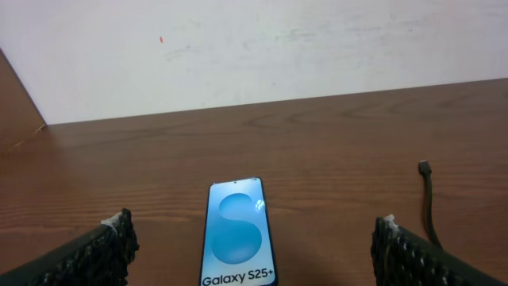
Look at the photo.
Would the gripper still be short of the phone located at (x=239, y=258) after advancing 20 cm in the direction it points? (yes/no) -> No.
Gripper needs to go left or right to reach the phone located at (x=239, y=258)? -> Left.
